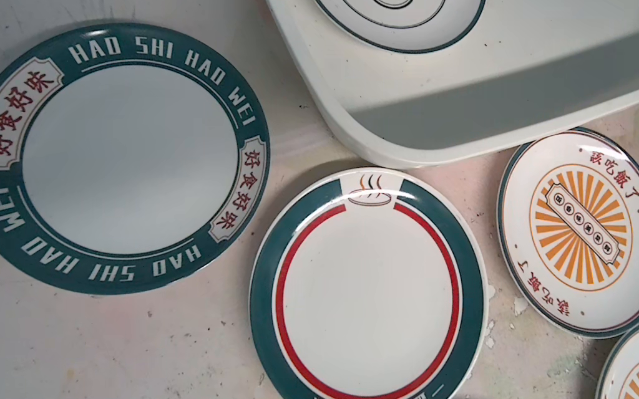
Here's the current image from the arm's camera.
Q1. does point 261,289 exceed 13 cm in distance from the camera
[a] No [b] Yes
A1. [b]

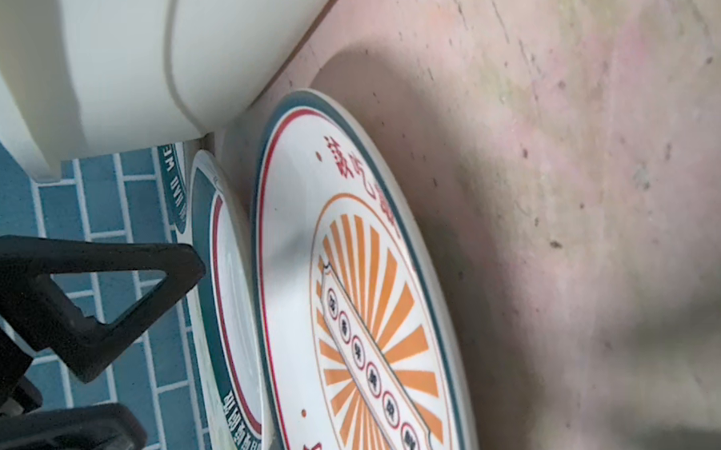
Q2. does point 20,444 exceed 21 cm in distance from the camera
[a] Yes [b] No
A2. [b]

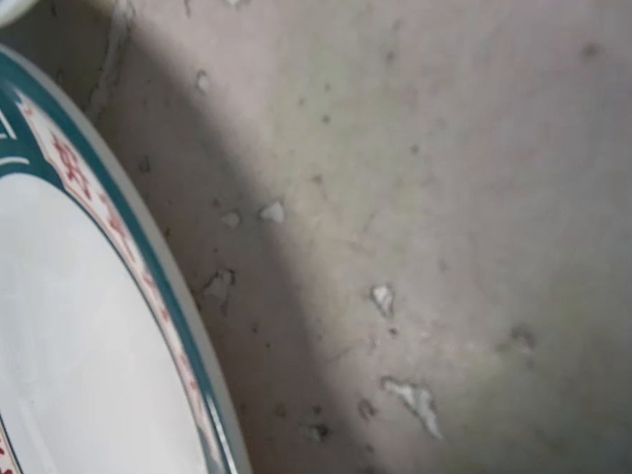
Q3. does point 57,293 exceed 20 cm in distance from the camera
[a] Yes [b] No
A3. [b]

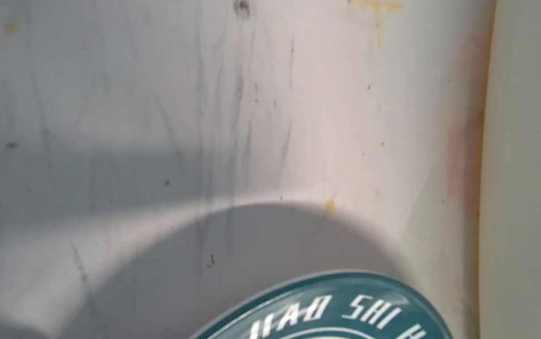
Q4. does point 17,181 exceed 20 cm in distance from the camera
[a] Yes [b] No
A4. [b]

